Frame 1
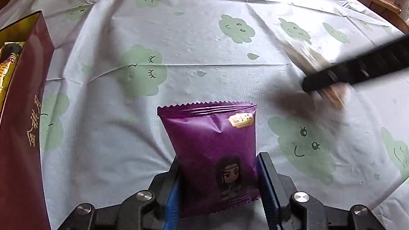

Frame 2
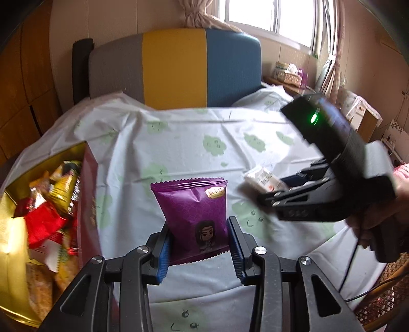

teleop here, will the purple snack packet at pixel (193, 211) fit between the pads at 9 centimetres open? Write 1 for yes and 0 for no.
1
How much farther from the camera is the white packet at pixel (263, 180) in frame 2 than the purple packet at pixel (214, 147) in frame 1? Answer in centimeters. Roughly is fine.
12 centimetres
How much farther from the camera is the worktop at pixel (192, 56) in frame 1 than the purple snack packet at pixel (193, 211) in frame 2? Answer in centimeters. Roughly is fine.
10 centimetres
